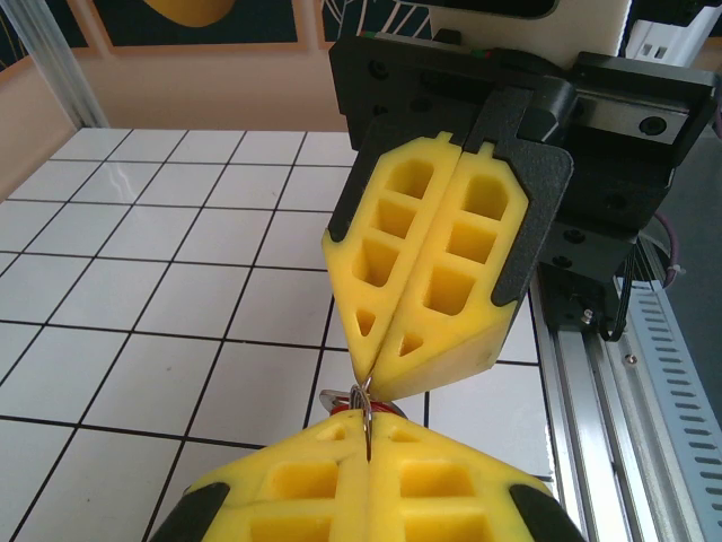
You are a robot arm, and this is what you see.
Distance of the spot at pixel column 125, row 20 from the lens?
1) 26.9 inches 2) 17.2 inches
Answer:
1)
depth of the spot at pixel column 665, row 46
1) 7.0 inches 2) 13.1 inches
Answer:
2)
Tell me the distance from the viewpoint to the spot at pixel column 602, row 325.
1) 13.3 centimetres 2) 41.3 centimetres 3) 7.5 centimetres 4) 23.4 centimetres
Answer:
2)
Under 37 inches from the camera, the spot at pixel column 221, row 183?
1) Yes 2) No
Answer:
1)
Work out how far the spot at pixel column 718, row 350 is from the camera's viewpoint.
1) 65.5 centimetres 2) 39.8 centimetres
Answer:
2)
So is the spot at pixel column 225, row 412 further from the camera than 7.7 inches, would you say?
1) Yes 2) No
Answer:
1)
